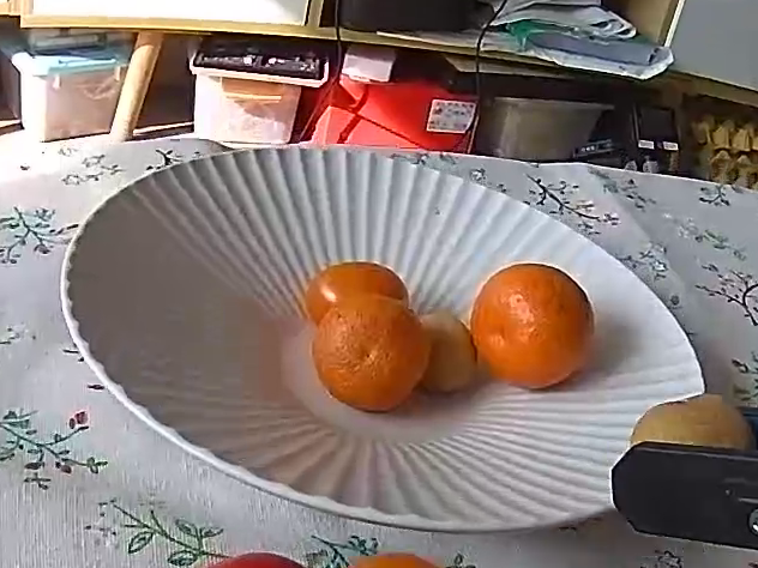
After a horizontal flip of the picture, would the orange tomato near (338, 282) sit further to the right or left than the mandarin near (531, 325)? right
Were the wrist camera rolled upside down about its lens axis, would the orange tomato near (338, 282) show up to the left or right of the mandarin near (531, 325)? right
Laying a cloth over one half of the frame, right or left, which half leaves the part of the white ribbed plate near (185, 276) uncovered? right
